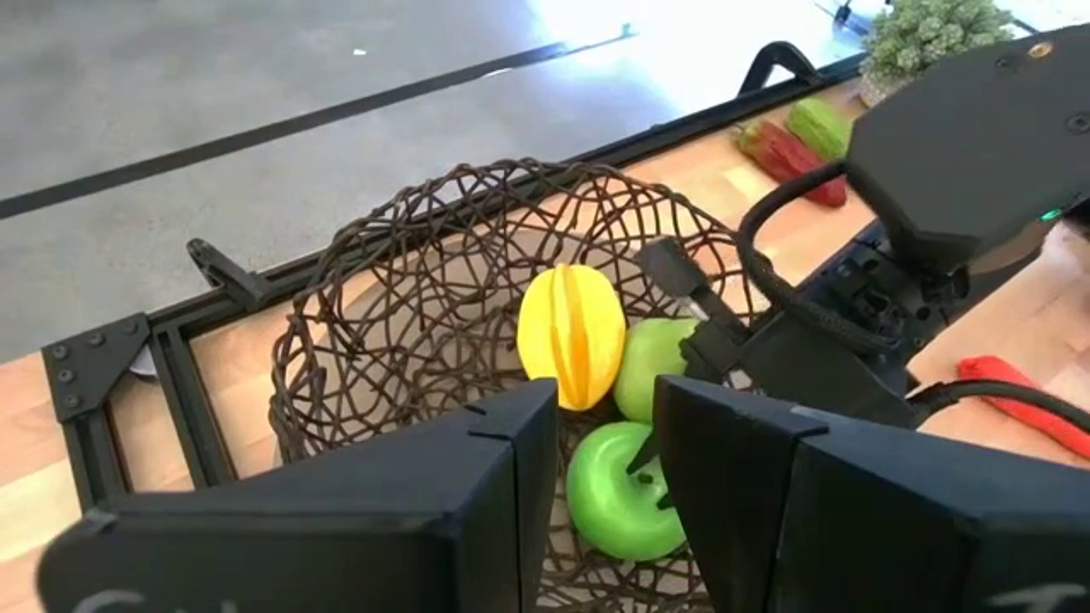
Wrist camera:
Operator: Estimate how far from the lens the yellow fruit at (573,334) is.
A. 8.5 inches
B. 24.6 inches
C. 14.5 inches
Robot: C. 14.5 inches
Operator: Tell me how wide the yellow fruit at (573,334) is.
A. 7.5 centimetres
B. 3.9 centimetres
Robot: A. 7.5 centimetres
